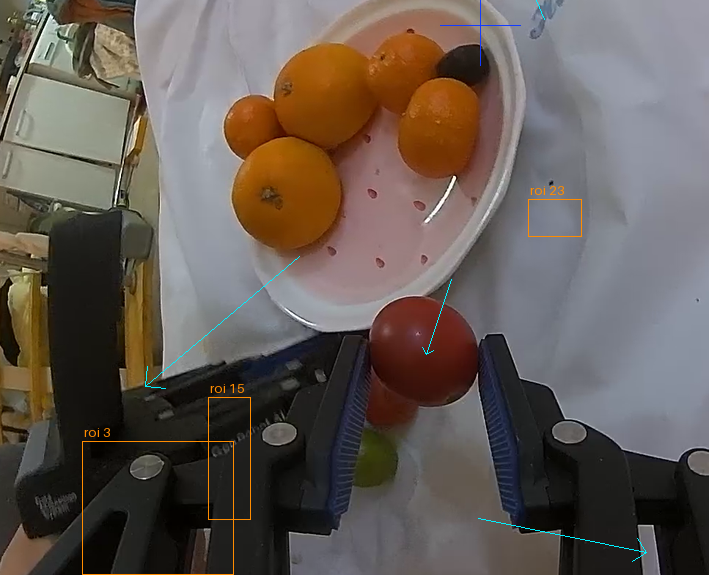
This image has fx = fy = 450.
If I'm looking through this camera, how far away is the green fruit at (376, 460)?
207 mm
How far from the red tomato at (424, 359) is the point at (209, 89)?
357 mm
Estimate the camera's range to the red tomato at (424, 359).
115 mm
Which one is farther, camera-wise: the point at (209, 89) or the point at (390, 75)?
The point at (209, 89)
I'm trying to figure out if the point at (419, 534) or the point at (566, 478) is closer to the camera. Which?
The point at (566, 478)
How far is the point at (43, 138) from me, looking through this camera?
1953 mm
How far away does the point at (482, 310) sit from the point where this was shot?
190 mm
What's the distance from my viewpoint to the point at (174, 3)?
415 mm
